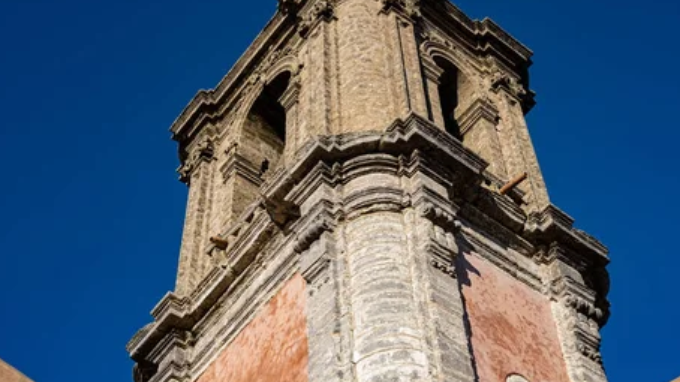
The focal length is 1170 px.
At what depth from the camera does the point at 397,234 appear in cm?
1146

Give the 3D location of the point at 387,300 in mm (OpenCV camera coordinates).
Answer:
(429, 993, 10662)

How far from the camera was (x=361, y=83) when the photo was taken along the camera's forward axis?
1427 centimetres

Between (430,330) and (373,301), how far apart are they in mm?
622

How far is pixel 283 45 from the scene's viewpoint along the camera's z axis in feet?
56.9

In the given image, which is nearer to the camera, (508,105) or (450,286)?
(450,286)

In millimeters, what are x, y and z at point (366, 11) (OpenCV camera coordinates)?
(352, -2416, 15764)

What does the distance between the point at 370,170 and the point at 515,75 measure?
20.4ft

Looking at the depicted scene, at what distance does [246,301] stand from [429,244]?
290 cm

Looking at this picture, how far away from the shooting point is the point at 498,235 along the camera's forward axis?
13.0m

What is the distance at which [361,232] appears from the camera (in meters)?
11.6

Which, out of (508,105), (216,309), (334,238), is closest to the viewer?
(334,238)

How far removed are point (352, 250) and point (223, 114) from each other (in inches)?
293

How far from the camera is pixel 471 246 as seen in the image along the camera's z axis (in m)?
12.5

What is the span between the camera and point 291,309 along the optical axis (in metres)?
12.2

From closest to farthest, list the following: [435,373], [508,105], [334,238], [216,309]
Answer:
[435,373], [334,238], [216,309], [508,105]

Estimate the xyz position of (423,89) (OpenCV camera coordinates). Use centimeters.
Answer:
(104, -128, 1469)

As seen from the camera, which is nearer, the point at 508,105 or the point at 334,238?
the point at 334,238

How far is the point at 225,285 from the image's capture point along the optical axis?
45.3 ft

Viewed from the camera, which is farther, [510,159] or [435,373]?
[510,159]

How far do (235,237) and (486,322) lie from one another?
4665 mm

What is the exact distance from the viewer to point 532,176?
49.8ft

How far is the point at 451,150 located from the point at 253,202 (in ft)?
11.2
